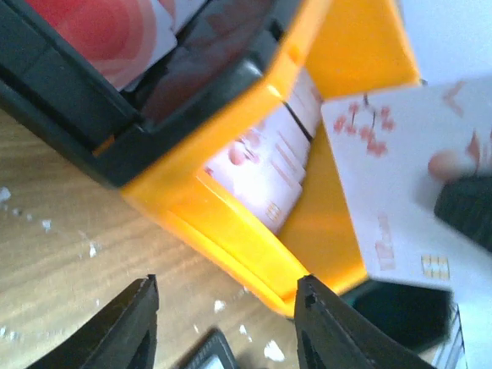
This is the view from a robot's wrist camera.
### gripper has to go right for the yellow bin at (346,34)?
yes

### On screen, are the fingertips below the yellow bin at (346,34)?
yes

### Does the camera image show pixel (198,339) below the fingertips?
yes

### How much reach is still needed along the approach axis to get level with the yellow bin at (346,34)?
approximately 0.160 m

